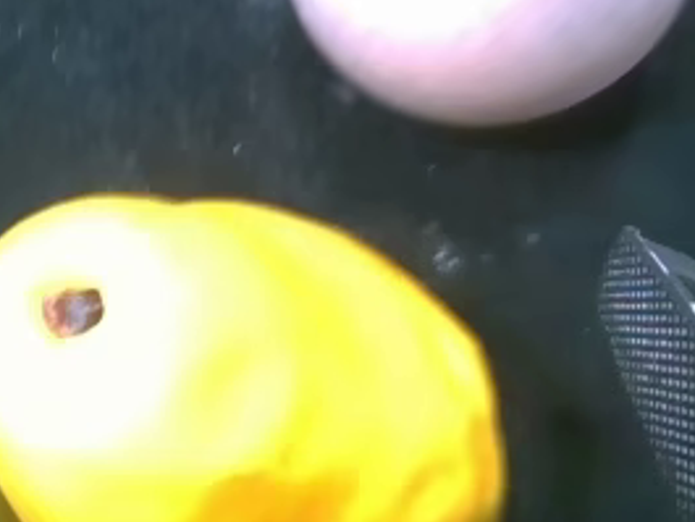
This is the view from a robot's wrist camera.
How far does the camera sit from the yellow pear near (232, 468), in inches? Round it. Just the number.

3

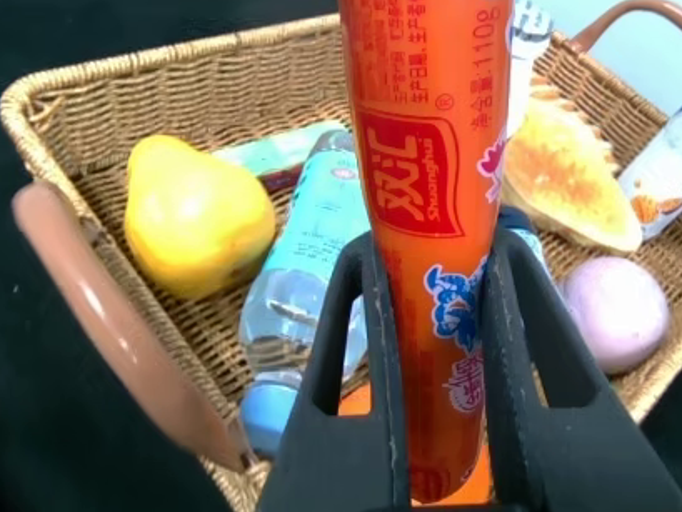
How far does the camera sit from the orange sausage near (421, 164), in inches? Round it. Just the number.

4

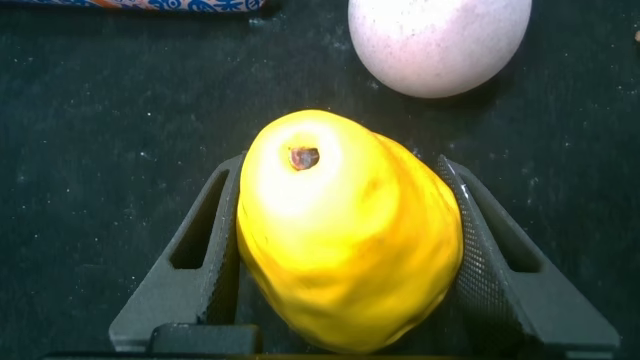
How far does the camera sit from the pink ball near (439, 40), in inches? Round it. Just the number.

4

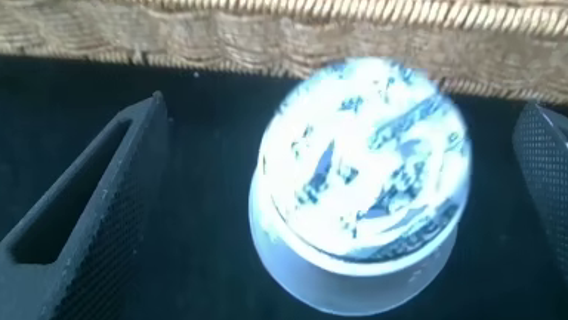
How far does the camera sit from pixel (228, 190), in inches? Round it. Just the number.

9

